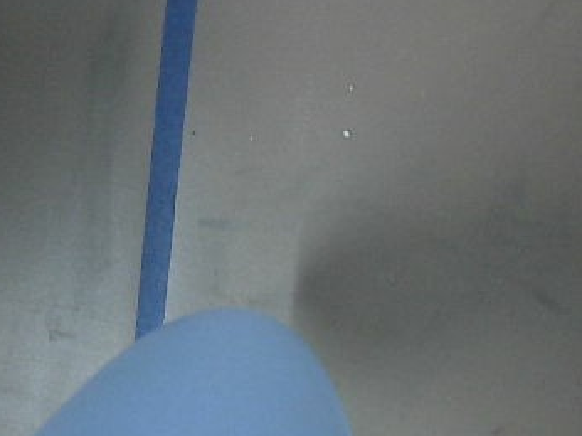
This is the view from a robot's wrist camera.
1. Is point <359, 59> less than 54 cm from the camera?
Yes.
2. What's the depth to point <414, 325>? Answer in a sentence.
Point <414, 325> sits about 25.4 cm away.
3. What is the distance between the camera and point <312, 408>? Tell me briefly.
Roughly 16.0 cm.
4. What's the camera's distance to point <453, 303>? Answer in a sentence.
The camera is 25.0 cm from point <453, 303>.
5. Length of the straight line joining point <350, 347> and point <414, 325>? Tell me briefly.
roughly 2.3 cm
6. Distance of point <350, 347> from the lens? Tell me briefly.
25.9 cm from the camera.
